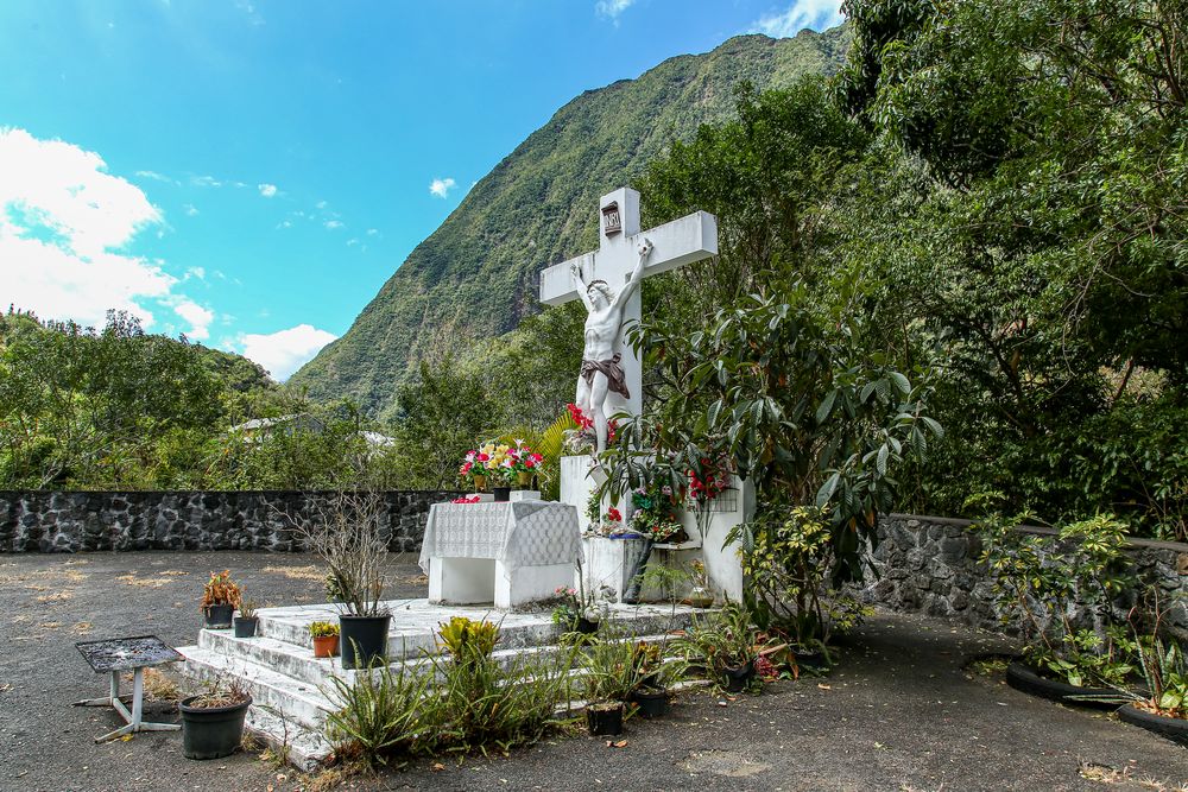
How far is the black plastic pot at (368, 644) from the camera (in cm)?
426.6
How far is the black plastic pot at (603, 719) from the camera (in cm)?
401.6
